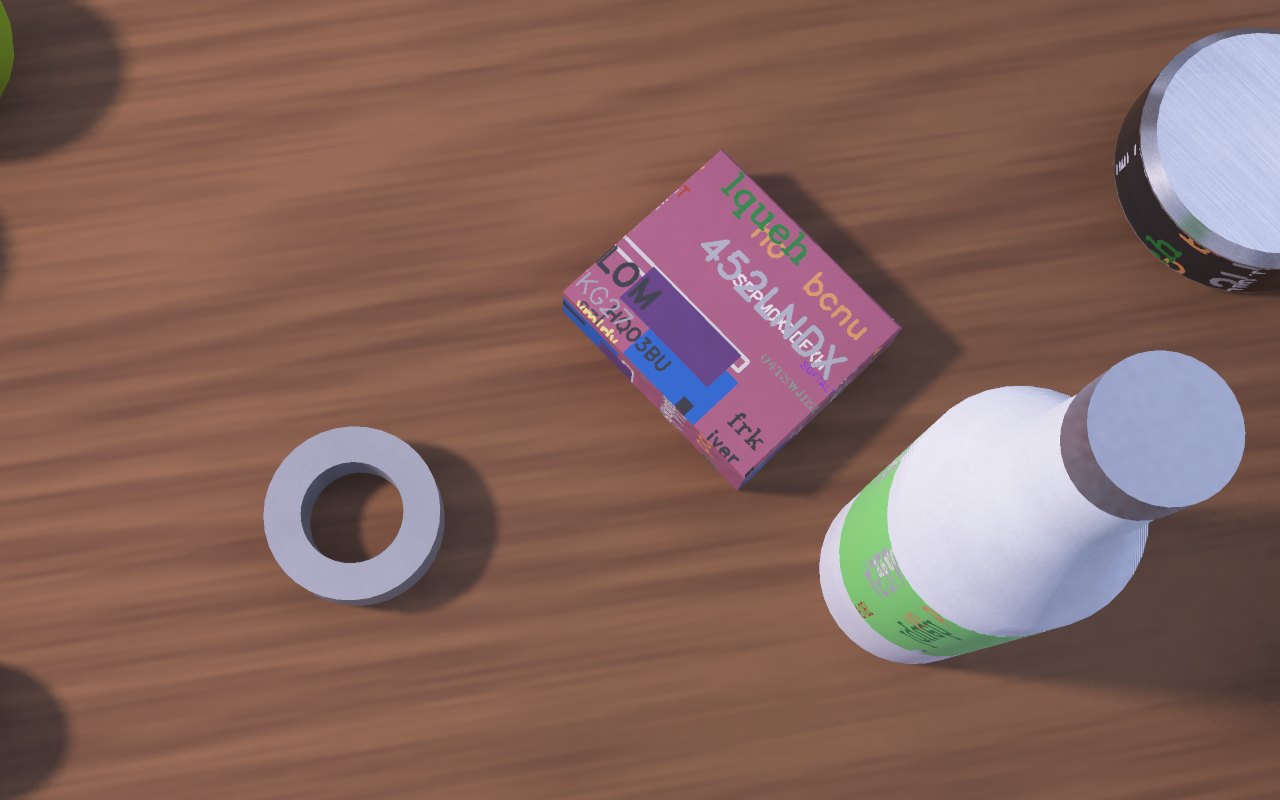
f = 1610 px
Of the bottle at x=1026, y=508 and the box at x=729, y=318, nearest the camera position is the bottle.
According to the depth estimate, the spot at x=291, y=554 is 50 cm from the camera.
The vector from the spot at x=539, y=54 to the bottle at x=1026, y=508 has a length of 28 cm.
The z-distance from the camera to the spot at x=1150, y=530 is 53 cm.
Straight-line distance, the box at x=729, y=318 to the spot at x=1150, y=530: 16 cm.
